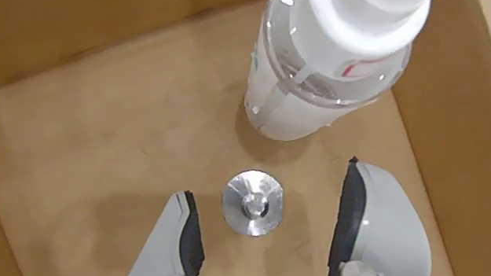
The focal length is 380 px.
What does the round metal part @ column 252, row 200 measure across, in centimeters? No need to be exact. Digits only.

3

